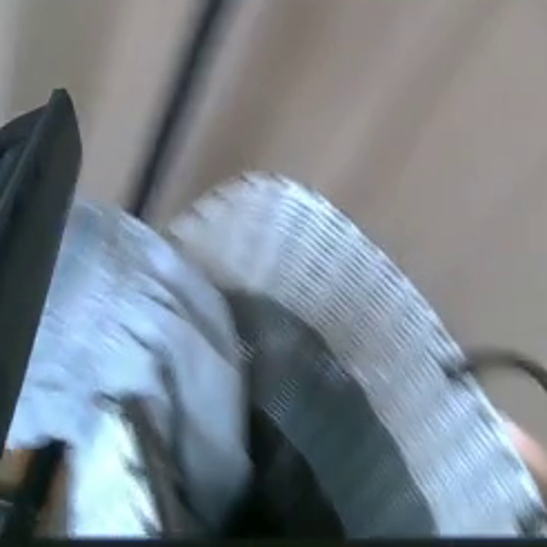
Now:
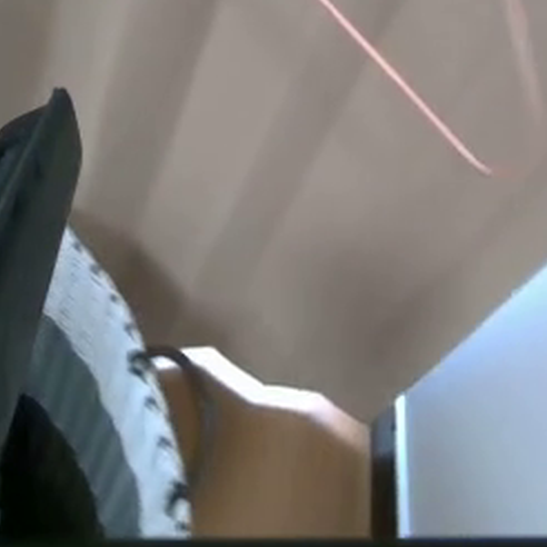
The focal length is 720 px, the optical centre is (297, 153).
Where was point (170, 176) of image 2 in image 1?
[416, 177]
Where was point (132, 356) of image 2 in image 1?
[445, 363]
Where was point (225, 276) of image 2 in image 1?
[443, 288]
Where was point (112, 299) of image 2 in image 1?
[413, 297]
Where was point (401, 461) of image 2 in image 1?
out of view
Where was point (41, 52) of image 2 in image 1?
[316, 37]
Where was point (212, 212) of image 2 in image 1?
[451, 217]
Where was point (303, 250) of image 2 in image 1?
[535, 261]
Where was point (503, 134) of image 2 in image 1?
out of view
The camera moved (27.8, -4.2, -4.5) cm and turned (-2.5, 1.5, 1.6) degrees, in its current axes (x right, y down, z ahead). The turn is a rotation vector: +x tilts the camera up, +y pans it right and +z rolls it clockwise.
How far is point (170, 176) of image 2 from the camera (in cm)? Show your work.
In image 1: (416, 177)
Lens distortion: small
Without the rotation = (416, 177) rotated by (2.5, -1.5, -1.6) degrees = (397, 142)
Parallax in x = 397 − 170 = 227 px
Pixels from centre = 397 − 297 = 100 px
Depth = (focal length × move right − pixels from centre × move ahead) / parallax = (720 × 27.8 − 100 × (-4.5)) / 227 = (20016 − (-450)) / 227 = 20466 / 227 = 90.2 cm
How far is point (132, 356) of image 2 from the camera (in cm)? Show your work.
In image 1: (445, 363)
Lens distortion: small
Without the rotation = (445, 363) rotated by (2.5, -1.5, -1.6) degrees = (429, 324)
Parallax in x = 429 − 132 = 297 px
Pixels from centre = 429 − 297 = 132 px
Depth = (focal length × move right − pixels from centre × move ahead) / parallax = (720 × 27.8 − 132 × (-4.5)) / 297 = (20016 − (-594)) / 297 = 20610 / 297 = 69.4 cm
